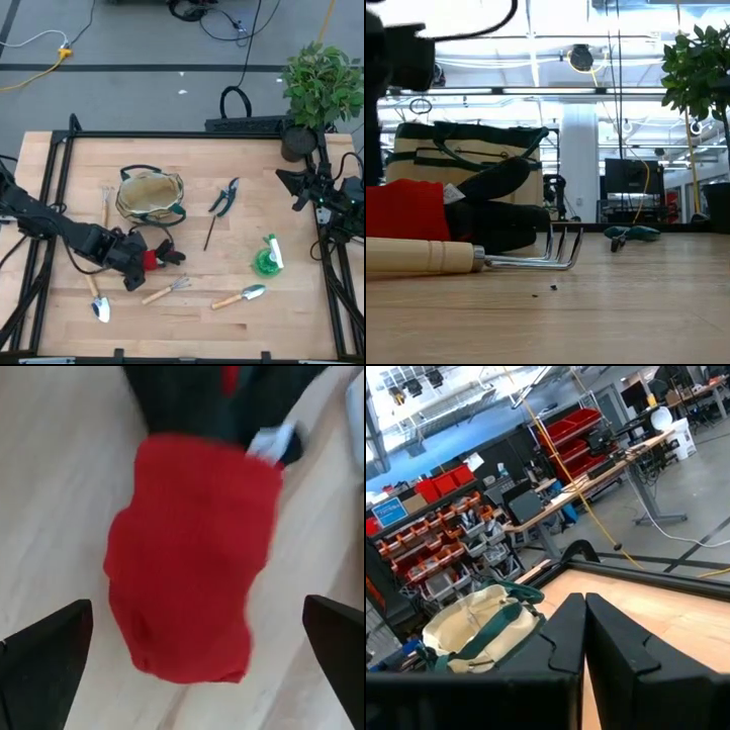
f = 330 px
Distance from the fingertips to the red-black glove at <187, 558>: seventeen millimetres.
